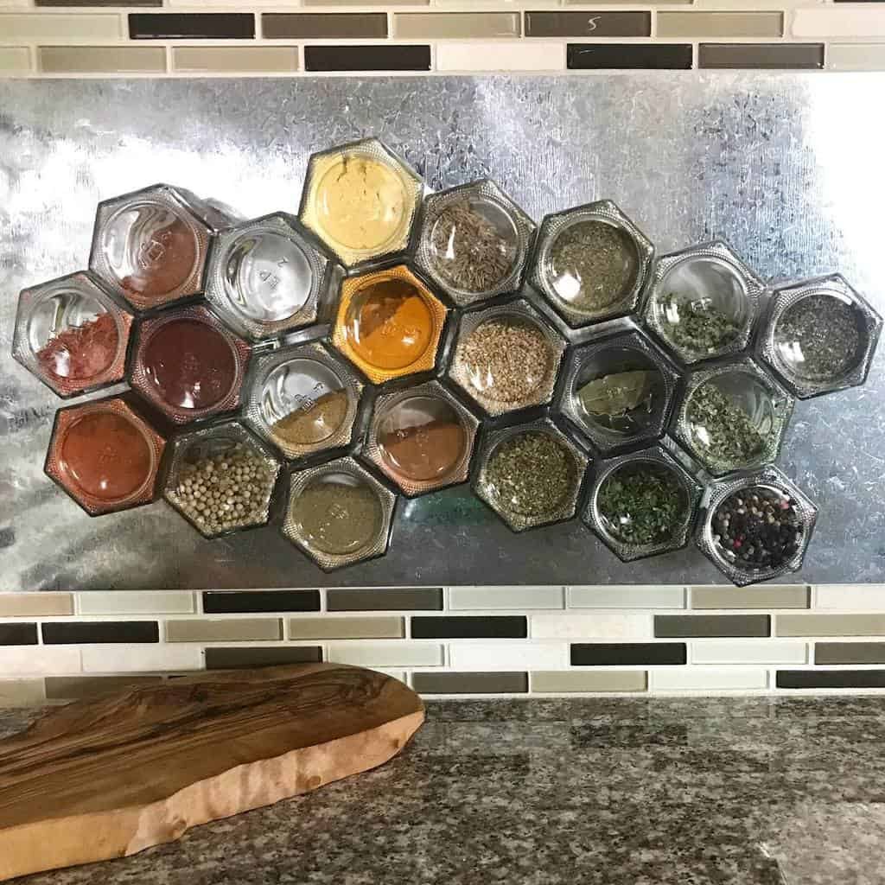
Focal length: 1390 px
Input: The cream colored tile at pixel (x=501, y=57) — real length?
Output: Estimated 72 millimetres.
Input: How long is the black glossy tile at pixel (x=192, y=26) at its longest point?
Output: 70 millimetres, roughly.
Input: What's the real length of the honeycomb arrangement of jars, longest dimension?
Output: It comes to about 476 millimetres.
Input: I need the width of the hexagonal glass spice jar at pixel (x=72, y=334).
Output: The hexagonal glass spice jar at pixel (x=72, y=334): about 62 millimetres.
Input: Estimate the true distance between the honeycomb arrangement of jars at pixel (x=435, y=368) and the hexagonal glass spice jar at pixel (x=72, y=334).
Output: It comes to 208 millimetres.
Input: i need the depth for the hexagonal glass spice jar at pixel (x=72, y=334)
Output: Close to 792 millimetres.
